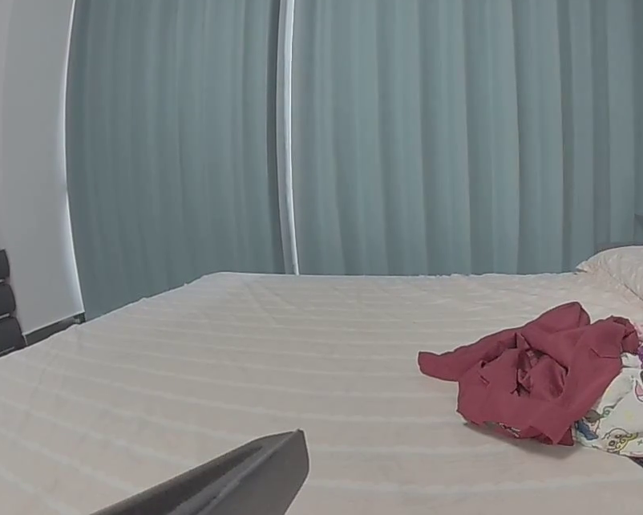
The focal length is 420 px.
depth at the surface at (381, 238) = 6.3 feet
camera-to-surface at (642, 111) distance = 4.5 feet
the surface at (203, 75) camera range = 6.9 feet
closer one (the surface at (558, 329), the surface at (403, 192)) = The surface at (558, 329)
